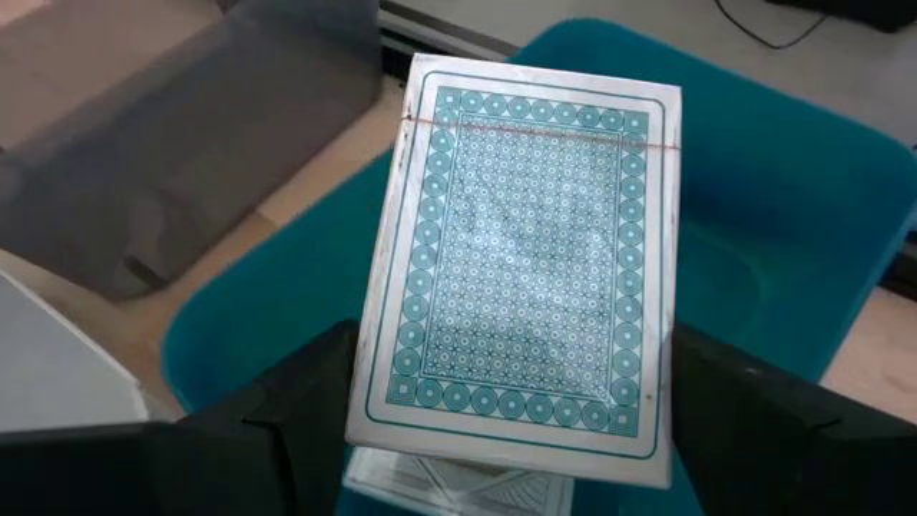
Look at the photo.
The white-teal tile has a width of 6.2 cm.
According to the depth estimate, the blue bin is 17.0 cm from the camera.
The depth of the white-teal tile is 9.5 cm.
